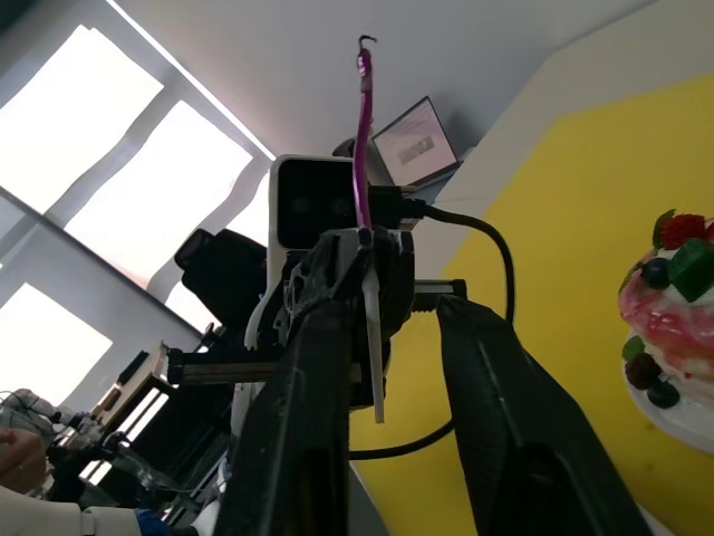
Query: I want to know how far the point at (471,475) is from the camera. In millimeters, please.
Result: 74 mm
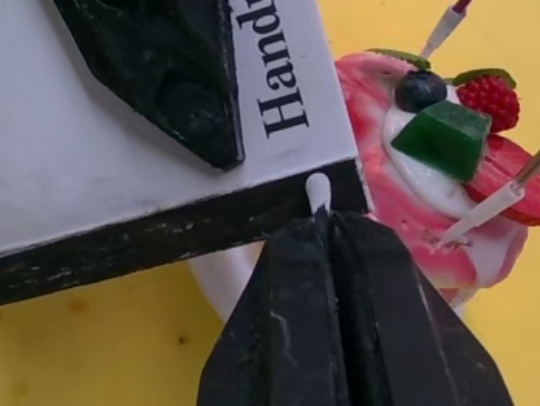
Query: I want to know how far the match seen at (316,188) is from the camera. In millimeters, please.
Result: 111 mm
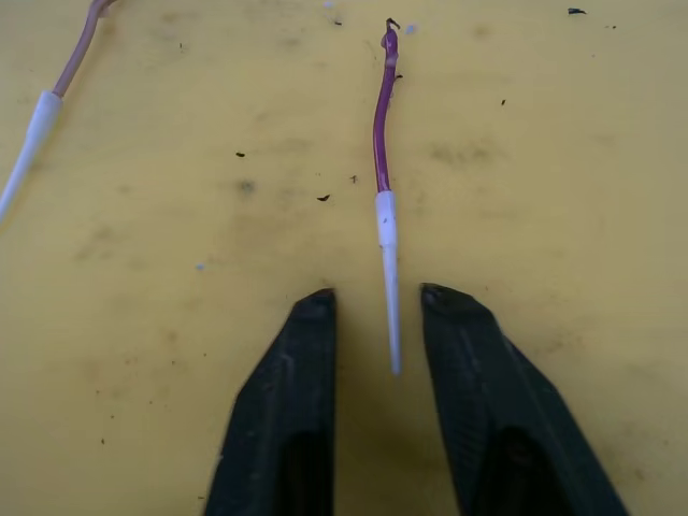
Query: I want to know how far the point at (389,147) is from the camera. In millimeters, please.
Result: 116 mm
